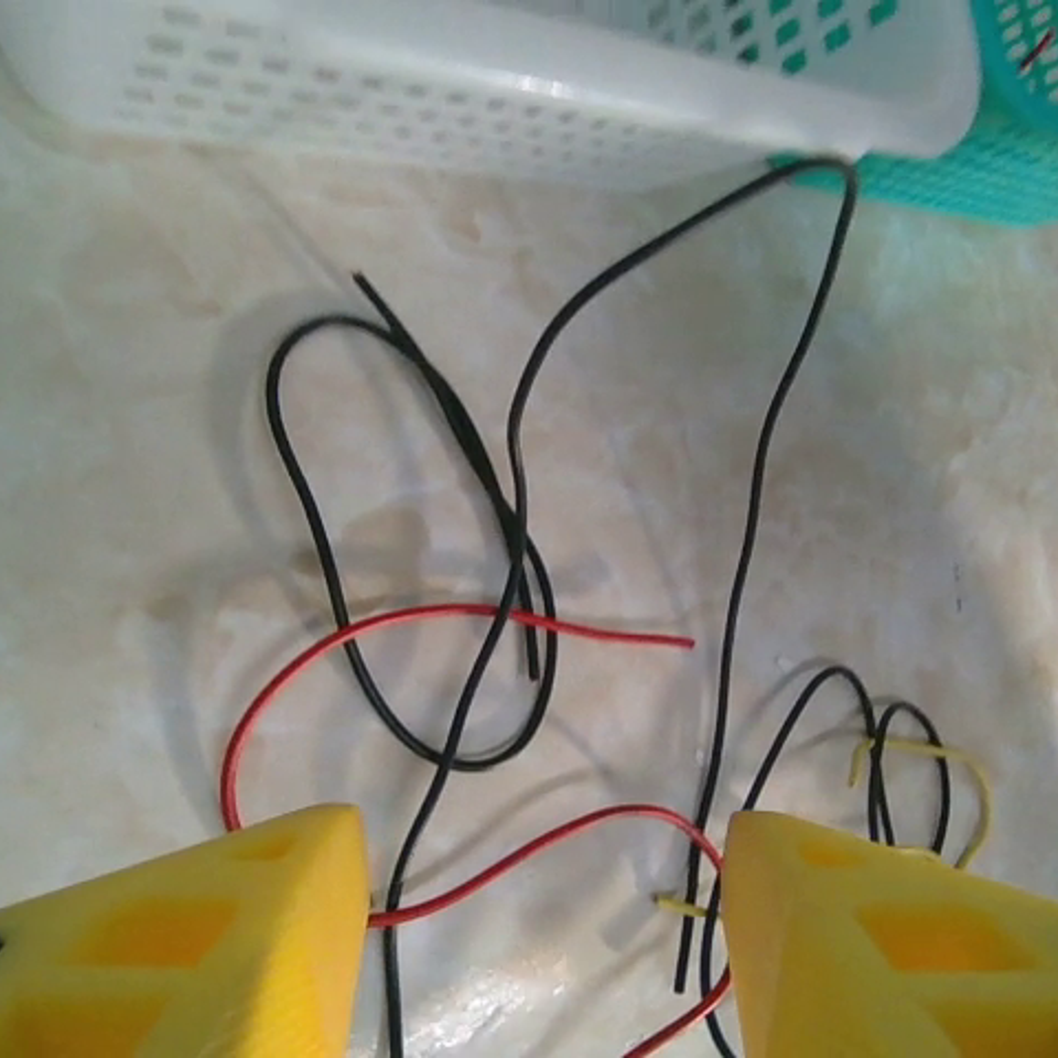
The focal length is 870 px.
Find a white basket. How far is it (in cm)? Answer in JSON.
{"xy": [609, 93], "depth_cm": 16.2}
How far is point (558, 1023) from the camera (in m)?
0.238
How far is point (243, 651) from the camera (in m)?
0.210
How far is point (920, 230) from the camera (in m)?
0.409
